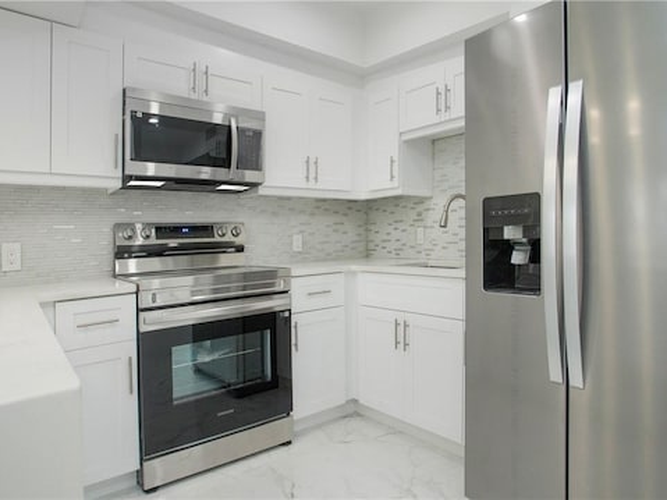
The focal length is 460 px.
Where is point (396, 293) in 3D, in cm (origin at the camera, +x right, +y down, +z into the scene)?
(35, 24, 253)

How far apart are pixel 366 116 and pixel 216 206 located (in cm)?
116

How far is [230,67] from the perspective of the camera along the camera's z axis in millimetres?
2527

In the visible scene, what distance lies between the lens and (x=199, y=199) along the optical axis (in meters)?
2.73

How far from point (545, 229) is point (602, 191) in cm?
20

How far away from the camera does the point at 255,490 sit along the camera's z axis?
2.07m

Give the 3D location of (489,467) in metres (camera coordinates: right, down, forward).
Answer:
(0.59, 0.83, 1.73)

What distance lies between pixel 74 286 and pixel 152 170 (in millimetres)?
614

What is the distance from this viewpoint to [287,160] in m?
2.77

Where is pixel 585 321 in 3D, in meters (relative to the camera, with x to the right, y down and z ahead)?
(0.79, 0.22, 1.40)

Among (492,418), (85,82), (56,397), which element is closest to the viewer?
(56,397)

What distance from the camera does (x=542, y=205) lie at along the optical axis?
4.84ft

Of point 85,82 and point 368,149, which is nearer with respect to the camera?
point 85,82

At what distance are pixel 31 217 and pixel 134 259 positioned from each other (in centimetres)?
48

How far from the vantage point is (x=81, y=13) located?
197 centimetres

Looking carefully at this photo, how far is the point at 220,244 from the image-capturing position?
2.77m

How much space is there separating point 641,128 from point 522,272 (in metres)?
0.61

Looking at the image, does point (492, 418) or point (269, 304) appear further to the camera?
point (269, 304)

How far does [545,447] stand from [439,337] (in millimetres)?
821

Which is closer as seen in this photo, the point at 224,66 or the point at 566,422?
the point at 566,422

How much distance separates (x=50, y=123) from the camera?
2016mm

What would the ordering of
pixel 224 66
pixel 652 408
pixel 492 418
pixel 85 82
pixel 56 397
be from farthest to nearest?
pixel 224 66 → pixel 85 82 → pixel 492 418 → pixel 652 408 → pixel 56 397

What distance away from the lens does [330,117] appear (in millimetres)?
2971
